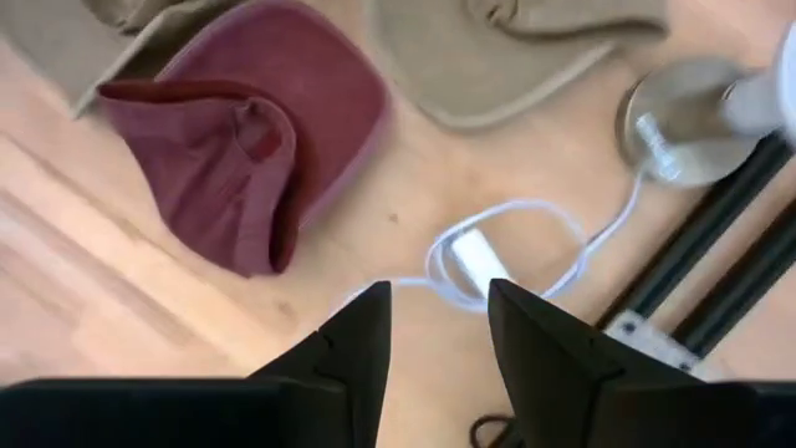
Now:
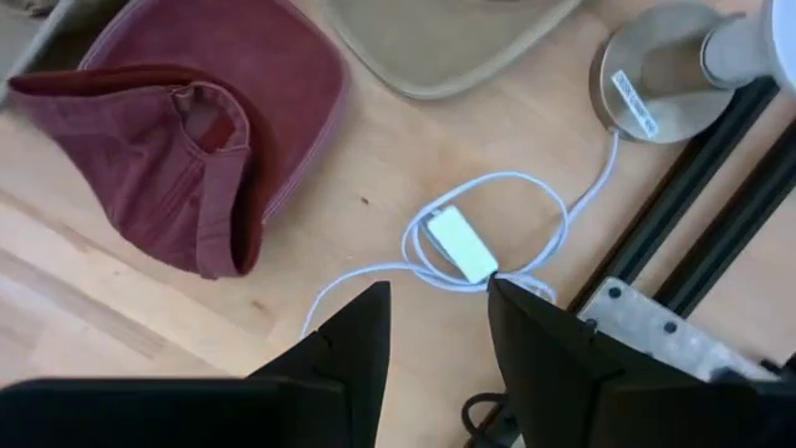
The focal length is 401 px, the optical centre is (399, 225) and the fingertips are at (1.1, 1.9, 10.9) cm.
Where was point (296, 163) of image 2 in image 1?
[334, 178]
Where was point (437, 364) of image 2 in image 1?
[449, 381]
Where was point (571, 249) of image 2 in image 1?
[588, 281]
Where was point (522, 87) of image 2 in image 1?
[552, 124]
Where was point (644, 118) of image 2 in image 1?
[667, 160]
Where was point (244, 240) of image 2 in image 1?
[280, 244]
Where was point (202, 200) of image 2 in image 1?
[245, 204]
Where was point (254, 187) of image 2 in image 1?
[293, 196]
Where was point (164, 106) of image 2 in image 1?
[222, 117]
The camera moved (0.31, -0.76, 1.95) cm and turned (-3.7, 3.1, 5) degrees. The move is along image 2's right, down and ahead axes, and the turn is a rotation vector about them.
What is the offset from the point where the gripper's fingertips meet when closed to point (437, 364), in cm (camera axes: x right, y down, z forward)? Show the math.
Same point in image 1: (449, 381)
Lens distortion: small, but the shift is too small to rely on once the turn is undone
Depth ~ 35.1 cm
Right of the camera = (x - centre x) * depth / focal length = (437 - 399) * 35.1 / 401 = 3.3 cm
Down from the camera = (y - centre y) * depth / focal length = (364 - 225) * 35.1 / 401 = 12.2 cm
Offset = (right, down, depth) - fingertips = (3.3, 12.2, 35.1) - (1.1, 1.9, 10.9) = (2.2, 10.3, 24.2) cm
Between the fingers? no
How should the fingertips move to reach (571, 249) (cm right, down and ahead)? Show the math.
Same point in image 1: (588, 281)
Lens distortion: small
Corrected for the turn = (588, 281) rotated by (3.7, -3.1, -5) degrees = (564, 239)
Parallax in y = 239 - 249 = -10 px
Pixels from centre = 239 - 225 = 14 px
Depth = (focal length * move down - pixels from centre * move ahead) / parallax = (401 * (-0.76) - 14 * 1.95) / (-10) = (-304.76 - 27.3) / (-10) = -332.06 / (-10) = 33.2 cm
Right of the camera = (x - centre x) * depth / focal length = (571 - 399) * 33.2 / 401 = 14.2 cm
Down from the camera = (y - centre y) * depth / focal length = (249 - 225) * 33.2 / 401 = 2.0 cm
Offset = (right, down, depth) - fingertips = (14.2, 2.0, 33.2) - (1.1, 1.9, 10.9) = (13.1, 0.1, 22.3) cm
Between the fingers? no
